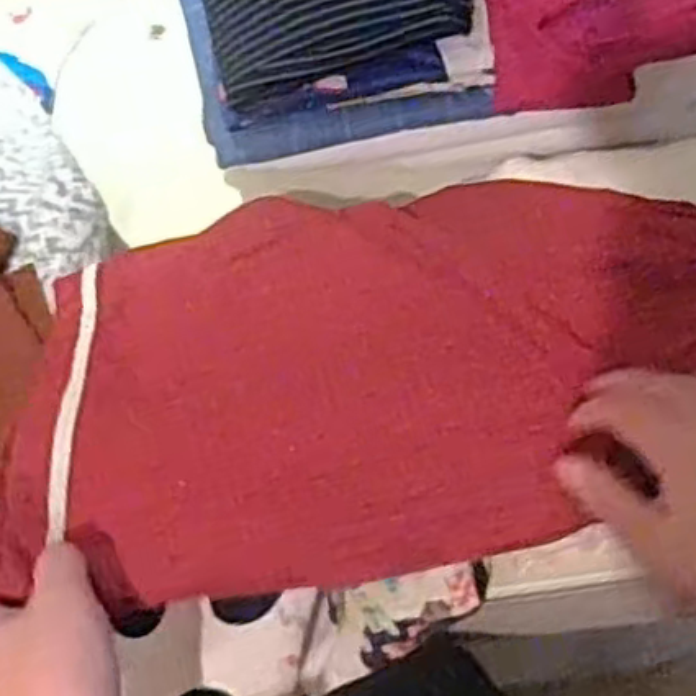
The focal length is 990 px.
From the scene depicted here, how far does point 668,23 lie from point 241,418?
0.340 metres

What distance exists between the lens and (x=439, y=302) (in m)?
0.567

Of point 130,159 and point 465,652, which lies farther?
point 130,159

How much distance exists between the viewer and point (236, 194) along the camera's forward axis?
2.369 feet

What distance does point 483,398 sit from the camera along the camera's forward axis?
1.785 feet

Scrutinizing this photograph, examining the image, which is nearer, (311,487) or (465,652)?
(311,487)

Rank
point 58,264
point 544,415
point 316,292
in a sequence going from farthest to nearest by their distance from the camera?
point 58,264, point 316,292, point 544,415

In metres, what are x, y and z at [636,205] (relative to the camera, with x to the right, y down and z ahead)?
(0.162, -0.080, 0.535)

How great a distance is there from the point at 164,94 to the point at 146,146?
47 millimetres

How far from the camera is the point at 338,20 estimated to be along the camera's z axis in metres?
0.603

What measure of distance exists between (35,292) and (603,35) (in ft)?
1.257

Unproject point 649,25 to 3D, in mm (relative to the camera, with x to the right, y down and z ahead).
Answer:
(180, -193, 561)

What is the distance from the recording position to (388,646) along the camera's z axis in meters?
0.562

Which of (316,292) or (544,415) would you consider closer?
(544,415)

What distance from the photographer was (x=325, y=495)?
54.5cm

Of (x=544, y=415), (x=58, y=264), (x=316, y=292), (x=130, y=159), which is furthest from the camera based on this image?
(x=130, y=159)

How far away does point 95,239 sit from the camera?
65.3 centimetres

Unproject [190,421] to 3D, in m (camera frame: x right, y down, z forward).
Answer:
(-0.083, 0.039, 0.549)

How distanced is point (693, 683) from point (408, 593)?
0.624 ft

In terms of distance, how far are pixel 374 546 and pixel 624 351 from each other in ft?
0.560

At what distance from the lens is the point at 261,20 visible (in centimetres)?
60.6

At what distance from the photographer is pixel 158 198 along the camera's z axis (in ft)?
2.374

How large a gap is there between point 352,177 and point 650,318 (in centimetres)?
26.7
